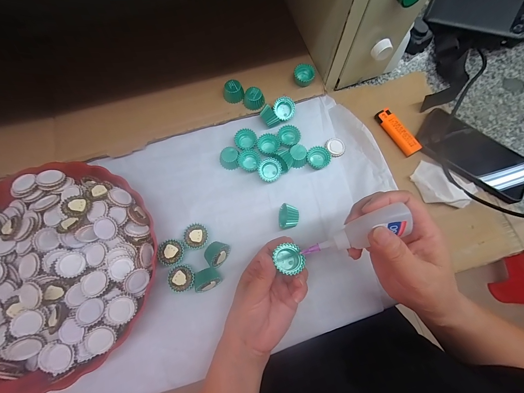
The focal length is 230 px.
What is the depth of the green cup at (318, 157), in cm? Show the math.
Edges: (306, 157), (331, 157)
Physical size ≈ 3.6 cm
Apparent size = 331 − 306 = 25 px
Depth = focal length × physical size ÷ apparent size = 230 × 3.6 ÷ 25 = 33.1 cm
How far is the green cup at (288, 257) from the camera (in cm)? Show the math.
Edges: (272, 258), (305, 258)
Physical size ≈ 3.5 cm
Apparent size = 305 − 272 = 33 px
Depth = focal length × physical size ÷ apparent size = 230 × 3.5 ÷ 33 = 24.4 cm
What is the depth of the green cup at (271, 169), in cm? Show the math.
Edges: (269, 157), (269, 182)
Physical size ≈ 3.6 cm
Apparent size = 182 − 157 = 25 px
Depth = focal length × physical size ÷ apparent size = 230 × 3.6 ÷ 25 = 33.1 cm
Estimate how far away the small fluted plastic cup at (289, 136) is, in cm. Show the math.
Edges: (277, 135), (301, 135)
Physical size ≈ 3.5 cm
Apparent size = 301 − 277 = 24 px
Depth = focal length × physical size ÷ apparent size = 230 × 3.5 ÷ 24 = 33.5 cm
